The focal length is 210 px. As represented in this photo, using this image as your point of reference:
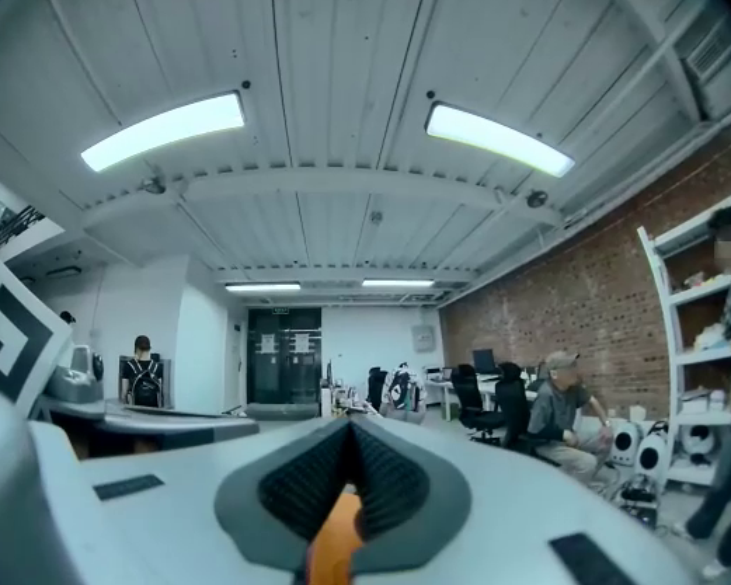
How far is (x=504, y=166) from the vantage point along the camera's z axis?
5.484 feet

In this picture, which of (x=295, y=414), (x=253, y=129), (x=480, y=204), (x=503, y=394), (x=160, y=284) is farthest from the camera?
(x=295, y=414)

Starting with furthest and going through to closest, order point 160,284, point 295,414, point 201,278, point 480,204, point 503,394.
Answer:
1. point 295,414
2. point 201,278
3. point 160,284
4. point 480,204
5. point 503,394

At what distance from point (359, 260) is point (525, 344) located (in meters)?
2.934

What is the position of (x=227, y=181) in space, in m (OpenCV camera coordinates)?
(-1.145, -0.967, 1.506)

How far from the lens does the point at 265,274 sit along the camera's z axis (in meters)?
3.355

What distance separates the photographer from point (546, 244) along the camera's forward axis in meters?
2.413

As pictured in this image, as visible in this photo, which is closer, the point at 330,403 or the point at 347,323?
the point at 330,403

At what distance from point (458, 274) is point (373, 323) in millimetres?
2110

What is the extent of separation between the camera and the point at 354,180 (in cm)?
170.1

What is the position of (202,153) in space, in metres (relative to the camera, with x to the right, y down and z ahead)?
(-1.277, -1.152, 1.286)

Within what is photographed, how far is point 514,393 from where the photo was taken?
1470mm

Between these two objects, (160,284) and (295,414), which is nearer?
(160,284)

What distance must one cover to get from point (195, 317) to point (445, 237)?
3.813m

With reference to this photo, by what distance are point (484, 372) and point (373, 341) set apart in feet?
7.832

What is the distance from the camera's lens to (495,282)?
354.8 centimetres

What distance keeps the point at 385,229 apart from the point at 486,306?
8.389 feet

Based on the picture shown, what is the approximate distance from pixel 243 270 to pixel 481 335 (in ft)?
14.794

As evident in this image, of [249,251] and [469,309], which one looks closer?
[249,251]

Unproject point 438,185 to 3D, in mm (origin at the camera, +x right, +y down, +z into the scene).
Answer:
(682, -998, 1849)

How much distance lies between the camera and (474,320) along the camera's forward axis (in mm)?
4082

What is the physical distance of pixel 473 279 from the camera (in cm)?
409.7

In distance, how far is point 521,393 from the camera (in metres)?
1.468
